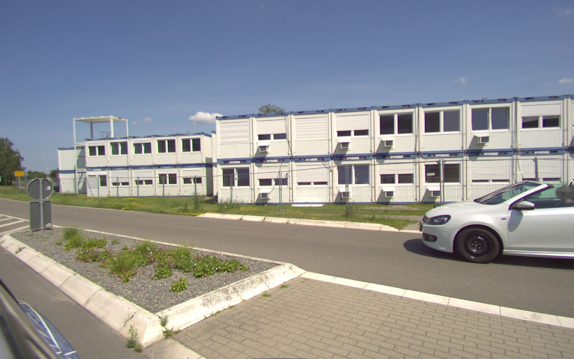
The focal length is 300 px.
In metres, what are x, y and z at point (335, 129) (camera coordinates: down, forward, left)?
(-2.84, 17.76, -3.14)

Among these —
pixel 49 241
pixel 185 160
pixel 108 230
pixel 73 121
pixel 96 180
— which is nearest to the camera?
pixel 49 241

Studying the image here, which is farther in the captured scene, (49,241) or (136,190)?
(136,190)

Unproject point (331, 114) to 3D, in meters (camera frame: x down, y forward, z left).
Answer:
(-3.67, 17.70, -2.90)

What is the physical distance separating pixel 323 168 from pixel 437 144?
649 cm

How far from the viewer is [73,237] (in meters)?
7.08

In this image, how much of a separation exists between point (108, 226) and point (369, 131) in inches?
628

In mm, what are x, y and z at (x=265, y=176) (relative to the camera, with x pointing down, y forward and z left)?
(-140, 18586, 1029)

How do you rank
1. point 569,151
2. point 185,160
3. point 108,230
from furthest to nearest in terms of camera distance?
point 185,160, point 569,151, point 108,230

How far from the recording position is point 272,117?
18414mm

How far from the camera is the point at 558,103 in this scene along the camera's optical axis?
51.2ft

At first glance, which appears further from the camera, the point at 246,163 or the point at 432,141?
the point at 246,163

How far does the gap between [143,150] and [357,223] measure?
24603 millimetres

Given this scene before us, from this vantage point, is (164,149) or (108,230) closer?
(108,230)

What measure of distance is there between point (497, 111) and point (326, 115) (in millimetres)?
10137

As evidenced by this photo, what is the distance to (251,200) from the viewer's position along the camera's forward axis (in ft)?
61.7

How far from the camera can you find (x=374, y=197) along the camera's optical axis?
17.4 meters

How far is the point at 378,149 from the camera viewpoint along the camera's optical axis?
56.8 feet

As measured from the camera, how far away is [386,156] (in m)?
17.2

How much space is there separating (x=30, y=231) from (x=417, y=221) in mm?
11210

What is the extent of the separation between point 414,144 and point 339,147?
4.19 metres

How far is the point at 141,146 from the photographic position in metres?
27.5

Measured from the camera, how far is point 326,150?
17859mm
